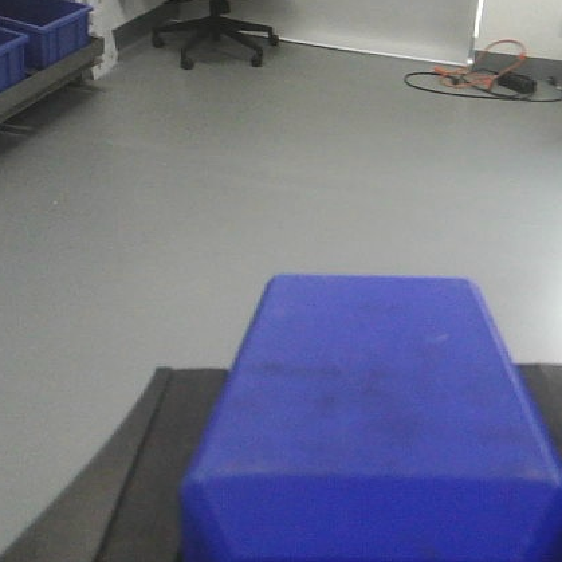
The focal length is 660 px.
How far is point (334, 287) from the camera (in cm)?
11.6
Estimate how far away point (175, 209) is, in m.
2.082
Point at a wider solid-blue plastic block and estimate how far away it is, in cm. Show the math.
Position in the image: (374, 443)
Opposite edges: (209, 424), (541, 424)
Size in the image = 541 - 209 = 332 px
Actual size ~ 4.0 cm
Depth = focal length * actual size / size in the image = 660 * 4.0 / 332 = 8.0 cm
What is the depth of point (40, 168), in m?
2.257
